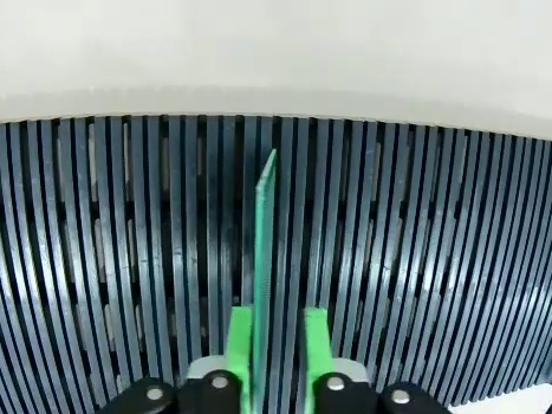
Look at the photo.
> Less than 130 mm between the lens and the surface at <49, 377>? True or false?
false
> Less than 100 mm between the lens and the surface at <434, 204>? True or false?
false
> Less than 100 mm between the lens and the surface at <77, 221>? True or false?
false
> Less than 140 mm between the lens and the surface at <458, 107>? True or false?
false
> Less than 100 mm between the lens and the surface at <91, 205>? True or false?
false
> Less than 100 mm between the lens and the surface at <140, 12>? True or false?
false
